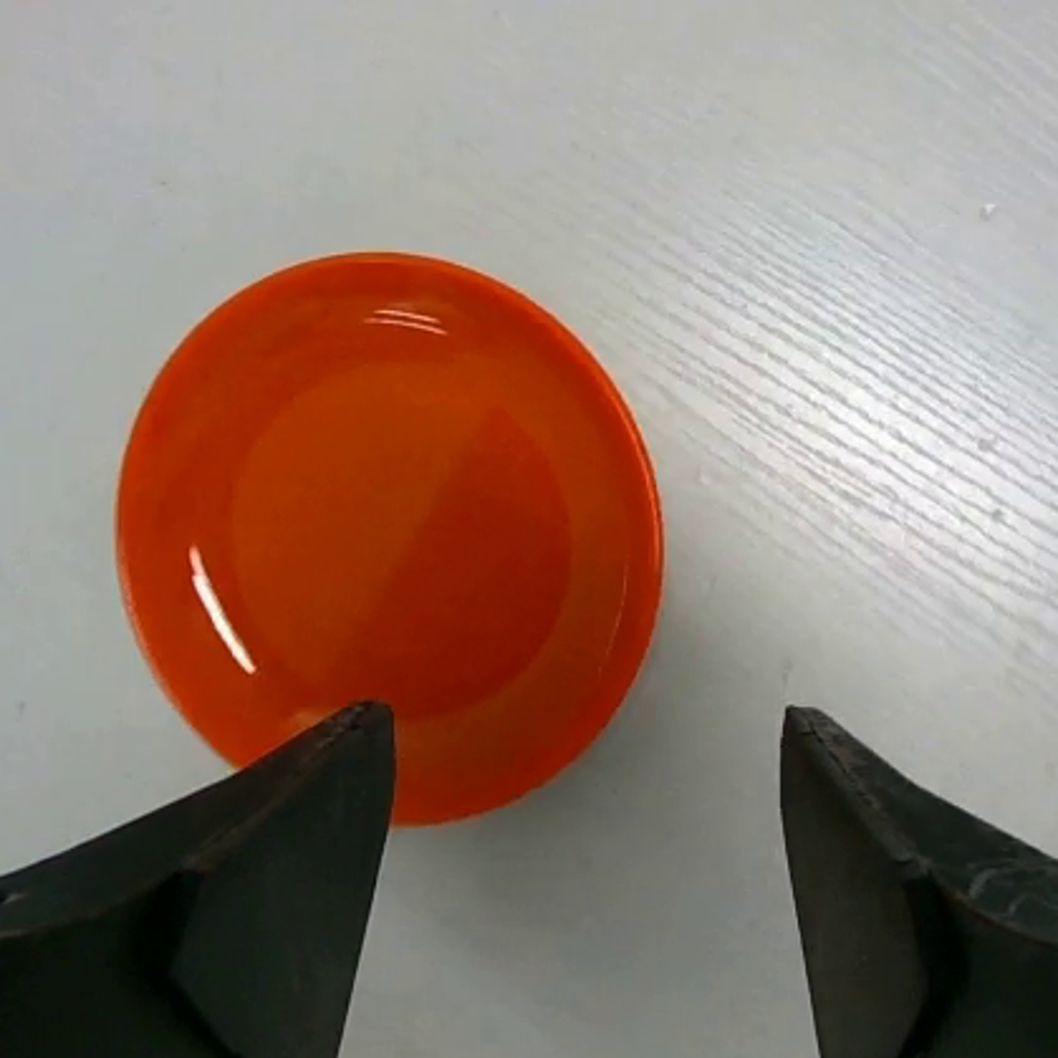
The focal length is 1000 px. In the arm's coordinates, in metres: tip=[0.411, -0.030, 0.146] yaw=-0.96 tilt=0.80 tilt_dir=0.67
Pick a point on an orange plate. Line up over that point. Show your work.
Orange plate: at (392, 498)
Going straight down, the gripper lands at: (629, 639)
Offset right in the image ≈ -0.069 m
Offset up in the image ≈ 0.039 m
Image right, in the arm's axes = (cos(yaw), sin(yaw)) = (cos(-0.96), sin(-0.96)) = (0.574, -0.819)
Image up, in the arm's axes = (-sin(yaw), cos(yaw)) = (0.819, 0.574)
Move = offset right * image right + offset up * image up = -0.069 * (0.574, -0.819) + 0.039 * (0.819, 0.574) = (-0.008, 0.079) m
New position = tip + move = (0.411, -0.030) + (-0.008, 0.079) = (0.403, 0.049) m
Distance to move = sqrt((-0.008)^2 + 0.079^2) = 0.079 m
Lined up to begin with (within 0.02 m)? 0.079 >= 0.02, so no
